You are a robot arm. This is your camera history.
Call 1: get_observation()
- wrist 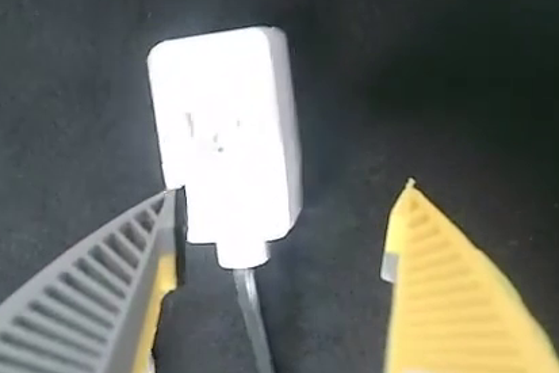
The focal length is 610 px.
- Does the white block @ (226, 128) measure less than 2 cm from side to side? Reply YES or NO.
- NO
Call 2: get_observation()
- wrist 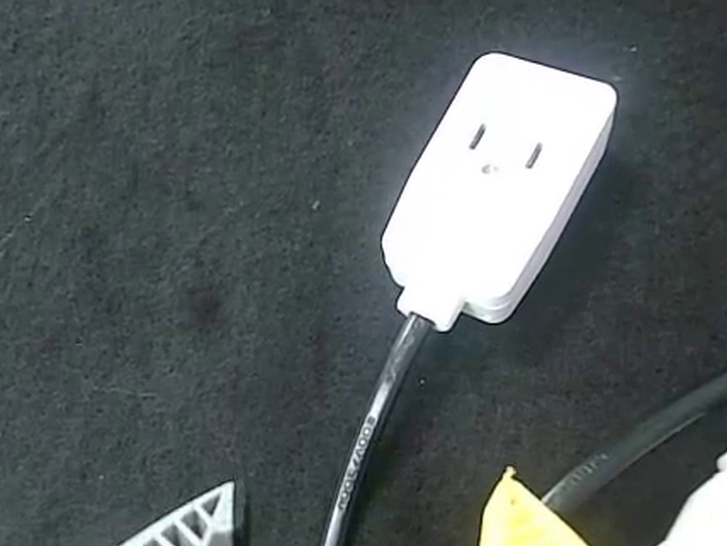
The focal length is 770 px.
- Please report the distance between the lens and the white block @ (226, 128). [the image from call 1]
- approx. 14.6 cm
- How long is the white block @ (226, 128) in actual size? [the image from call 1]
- approx. 5.9 cm
